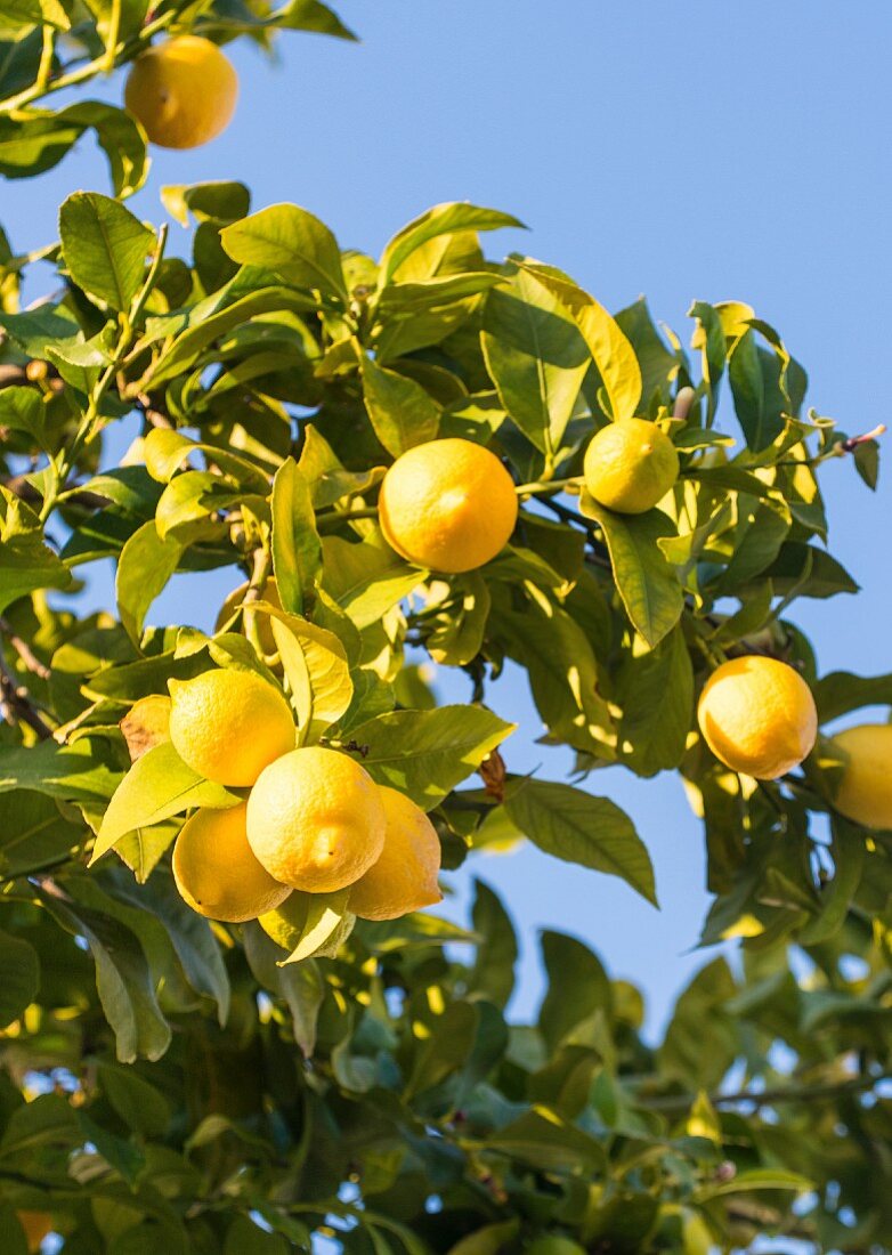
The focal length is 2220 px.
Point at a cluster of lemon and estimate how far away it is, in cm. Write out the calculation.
Location: (289, 814)
Endpoints: (171, 720), (416, 908)
Apparent size = sqrt((416 - 171)^2 + (908 - 720)^2) = 309 px
Real size: about 13.6 cm
Depth = focal length * real size / apparent size = 2220 * 13.6 / 309 = 97.7 cm
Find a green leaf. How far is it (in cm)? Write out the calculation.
Location: (533, 358)
Endpoints: (516, 273), (553, 450)
Apparent size = sqrt((553 - 516)^2 + (450 - 273)^2) = 181 px
Real size: about 10.0 cm
Depth = focal length * real size / apparent size = 2220 * 10.0 / 181 = 122.7 cm
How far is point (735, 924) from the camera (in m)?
1.414
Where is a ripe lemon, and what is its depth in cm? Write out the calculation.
Location: (316, 819)
Endpoints: (298, 750), (333, 892)
Apparent size = sqrt((333 - 298)^2 + (892 - 750)^2) = 146 px
Real size: about 6.3 cm
Depth = focal length * real size / apparent size = 2220 * 6.3 / 146 = 95.8 cm
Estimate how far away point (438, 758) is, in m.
1.033
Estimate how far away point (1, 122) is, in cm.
139.8
